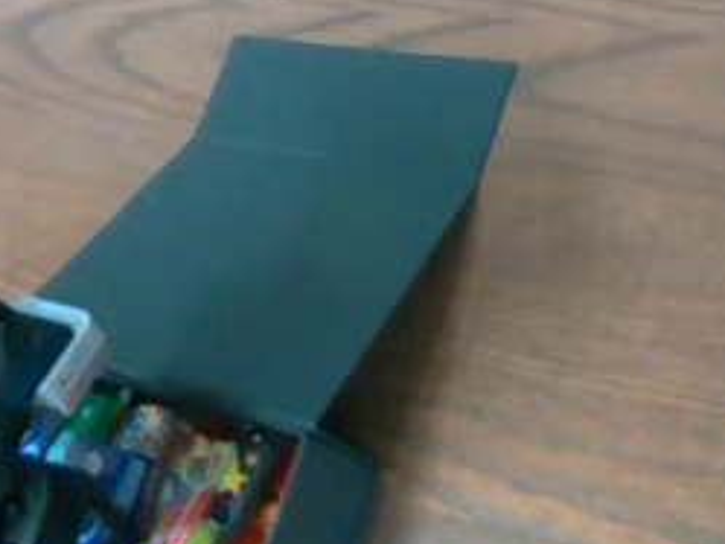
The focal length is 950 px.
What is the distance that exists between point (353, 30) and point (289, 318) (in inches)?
8.76

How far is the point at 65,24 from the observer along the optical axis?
726 millimetres

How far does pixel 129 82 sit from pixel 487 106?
0.864 ft

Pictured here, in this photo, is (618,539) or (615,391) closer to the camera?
(618,539)

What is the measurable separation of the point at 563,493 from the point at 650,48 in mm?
252

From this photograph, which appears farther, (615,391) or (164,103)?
(164,103)

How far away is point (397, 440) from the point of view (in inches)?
19.46

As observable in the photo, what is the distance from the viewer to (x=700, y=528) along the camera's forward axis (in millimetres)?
413

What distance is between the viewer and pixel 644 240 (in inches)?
18.91

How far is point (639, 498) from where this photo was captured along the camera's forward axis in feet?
1.413

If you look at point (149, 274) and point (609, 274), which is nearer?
point (609, 274)

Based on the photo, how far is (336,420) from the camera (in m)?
0.513

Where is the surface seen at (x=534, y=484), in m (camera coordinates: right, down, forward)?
(0.085, 0.105, 0.455)

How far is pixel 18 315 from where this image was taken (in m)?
0.401

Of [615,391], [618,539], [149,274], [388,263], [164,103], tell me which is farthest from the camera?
[164,103]

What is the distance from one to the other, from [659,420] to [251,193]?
26.8 centimetres

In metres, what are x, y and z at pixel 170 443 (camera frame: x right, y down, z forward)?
(-0.094, 0.087, 0.481)

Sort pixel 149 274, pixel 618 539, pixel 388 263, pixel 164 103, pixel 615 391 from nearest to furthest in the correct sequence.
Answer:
pixel 618 539 → pixel 615 391 → pixel 388 263 → pixel 149 274 → pixel 164 103

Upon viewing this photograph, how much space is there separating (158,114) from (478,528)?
35.6 centimetres

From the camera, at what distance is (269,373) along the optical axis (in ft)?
1.489

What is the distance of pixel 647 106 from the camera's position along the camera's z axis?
509 mm

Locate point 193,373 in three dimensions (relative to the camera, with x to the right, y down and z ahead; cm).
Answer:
(-8.0, 5.0, 46.7)

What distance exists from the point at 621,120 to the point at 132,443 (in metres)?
0.308
